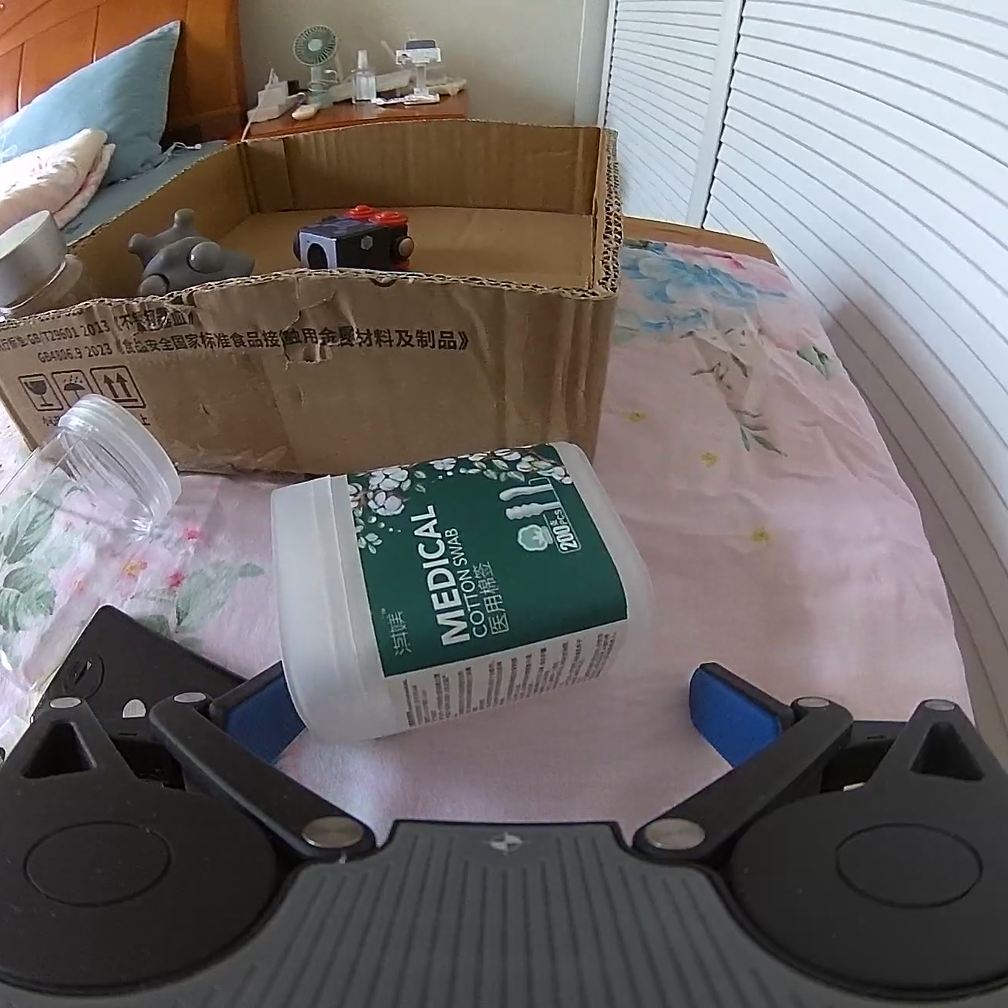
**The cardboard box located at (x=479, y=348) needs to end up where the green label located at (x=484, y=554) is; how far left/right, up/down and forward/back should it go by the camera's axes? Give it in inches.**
0.1 inches to the right, 2.0 inches down, 0.6 inches back.

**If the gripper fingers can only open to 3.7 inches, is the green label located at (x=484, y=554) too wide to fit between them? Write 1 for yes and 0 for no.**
0

